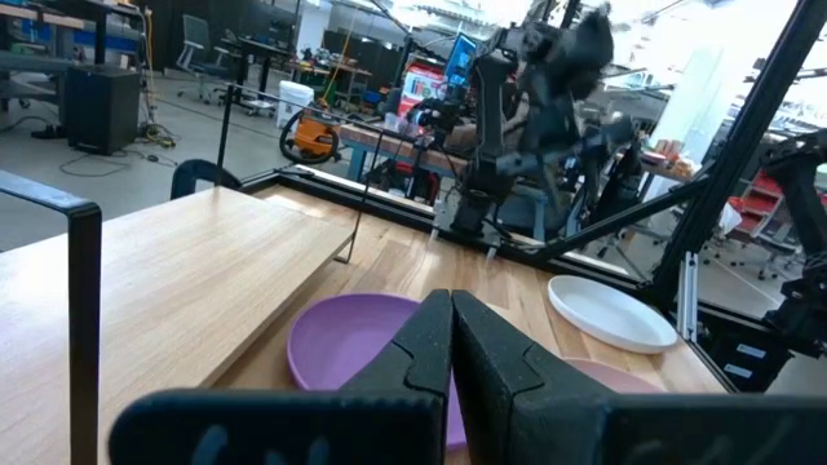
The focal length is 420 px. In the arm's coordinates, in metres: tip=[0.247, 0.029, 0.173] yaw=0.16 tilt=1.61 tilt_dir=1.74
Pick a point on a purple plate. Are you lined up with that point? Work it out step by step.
Purple plate: pixel (343, 330)
Spot straight below the gripper: below the picture
Gap right in the picture ≈ -0.038 m
Gap up in the picture ≈ 0.259 m
Picture right, in the arm's axes = (cos(yaw), sin(yaw)) = (cos(0.16), sin(0.16)) = (0.987, 0.159)
Picture up, in the arm's axes = (-sin(yaw), cos(yaw)) = (-0.159, 0.987)
Move = gap right · picture right + gap up · picture up = -0.038 · (0.987, 0.159) + 0.259 · (-0.159, 0.987) = (-0.079, 0.250) m
Goal = tip + move = (0.247, 0.029) + (-0.079, 0.250) = (0.168, 0.279) m
Length of the move = √((-0.079)² + 0.250²) = 0.262 m
Lined up (within 0.02 m)? 0.262 ≥ 0.02, so no
